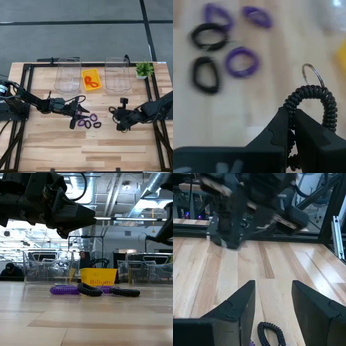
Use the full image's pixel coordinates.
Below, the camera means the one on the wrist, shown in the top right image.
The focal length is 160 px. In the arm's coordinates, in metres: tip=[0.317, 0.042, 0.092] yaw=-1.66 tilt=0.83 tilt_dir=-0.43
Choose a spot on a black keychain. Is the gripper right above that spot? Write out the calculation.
Black keychain: pixel (310, 104)
Spot straight below the gripper: (254, 133)
Gap right in the picture ≈ 0.089 m
Gap up in the picture ≈ 0.050 m
Picture right, in the arm's axes = (cos(yaw), sin(yaw)) = (cos(-1.66), sin(-1.66)) = (-0.089, -0.996)
Picture up, in the arm's axes = (-sin(yaw), cos(yaw)) = (0.996, -0.089)
Move = gap right · picture right + gap up · picture up = 0.089 · (-0.089, -0.996) + 0.050 · (0.996, -0.089) = (0.042, -0.093) m
New position = tip + move = (0.317, 0.042) + (0.042, -0.093) = (0.359, -0.051) m
Length of the move = √(0.042² + (-0.093)²) = 0.102 m
Lined up (within 0.02 m)? 0.102 ≥ 0.02, so no
